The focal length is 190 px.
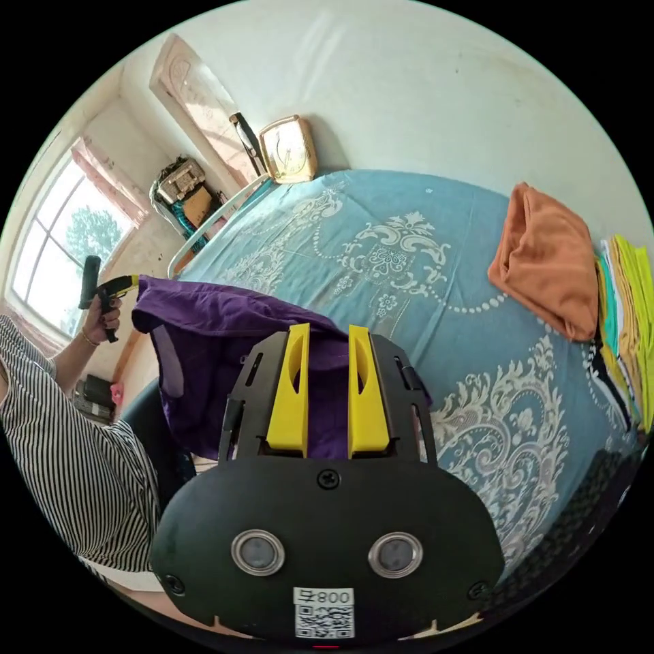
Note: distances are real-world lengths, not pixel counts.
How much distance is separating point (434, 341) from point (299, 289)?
1.078 ft

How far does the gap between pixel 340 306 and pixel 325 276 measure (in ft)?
0.34

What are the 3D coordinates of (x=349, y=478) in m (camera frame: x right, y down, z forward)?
(0.006, 0.041, 0.045)

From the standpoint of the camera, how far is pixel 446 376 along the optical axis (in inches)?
10.50

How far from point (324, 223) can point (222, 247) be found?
0.52 m

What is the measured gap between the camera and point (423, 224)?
41.2 centimetres

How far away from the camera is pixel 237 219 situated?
0.87 meters

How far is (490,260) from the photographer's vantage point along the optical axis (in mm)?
309

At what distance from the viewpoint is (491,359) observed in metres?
0.25

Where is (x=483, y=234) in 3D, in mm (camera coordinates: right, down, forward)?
(375, -242, 336)

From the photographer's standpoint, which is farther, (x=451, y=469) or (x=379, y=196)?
(x=379, y=196)

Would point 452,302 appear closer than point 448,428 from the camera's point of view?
No

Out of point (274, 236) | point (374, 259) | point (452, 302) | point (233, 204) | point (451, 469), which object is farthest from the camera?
point (233, 204)

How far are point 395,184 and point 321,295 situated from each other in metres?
0.51

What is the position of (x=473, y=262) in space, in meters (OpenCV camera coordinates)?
(0.308, -0.152, 0.324)

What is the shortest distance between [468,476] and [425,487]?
280 mm

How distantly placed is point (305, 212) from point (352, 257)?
0.36 m

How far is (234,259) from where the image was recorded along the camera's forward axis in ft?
2.24

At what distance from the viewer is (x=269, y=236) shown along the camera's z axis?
2.141 ft

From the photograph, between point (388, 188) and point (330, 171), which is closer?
point (388, 188)

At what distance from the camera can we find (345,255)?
0.46m

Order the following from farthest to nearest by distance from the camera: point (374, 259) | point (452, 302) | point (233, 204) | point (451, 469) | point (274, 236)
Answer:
point (233, 204)
point (274, 236)
point (374, 259)
point (452, 302)
point (451, 469)

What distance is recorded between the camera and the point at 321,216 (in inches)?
23.00
